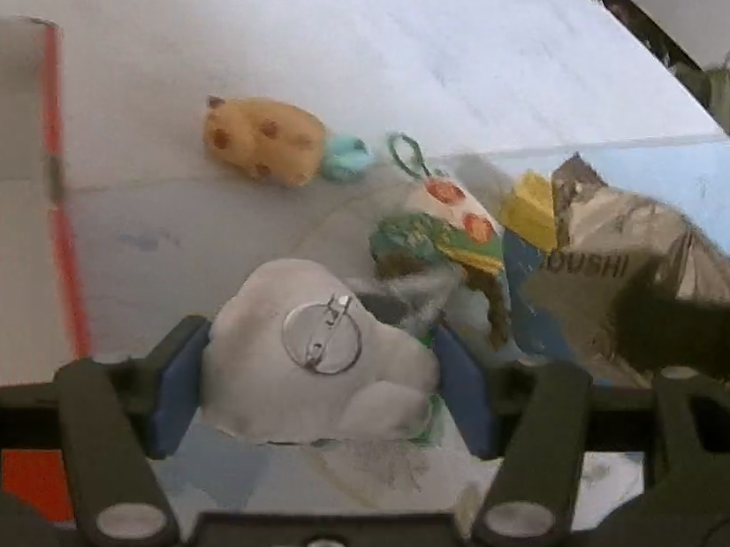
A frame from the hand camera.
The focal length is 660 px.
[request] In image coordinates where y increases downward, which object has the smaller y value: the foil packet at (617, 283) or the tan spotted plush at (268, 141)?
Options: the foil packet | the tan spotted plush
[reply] the tan spotted plush
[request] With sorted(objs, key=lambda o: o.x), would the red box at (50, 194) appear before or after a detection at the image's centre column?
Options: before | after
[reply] before
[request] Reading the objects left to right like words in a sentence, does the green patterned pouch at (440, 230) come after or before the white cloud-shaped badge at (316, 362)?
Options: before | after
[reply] after
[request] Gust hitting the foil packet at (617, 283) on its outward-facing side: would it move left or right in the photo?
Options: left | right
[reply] left
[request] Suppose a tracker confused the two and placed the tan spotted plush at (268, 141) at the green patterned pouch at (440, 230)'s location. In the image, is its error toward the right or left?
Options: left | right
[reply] right
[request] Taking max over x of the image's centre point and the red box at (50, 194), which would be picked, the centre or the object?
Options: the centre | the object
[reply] the centre
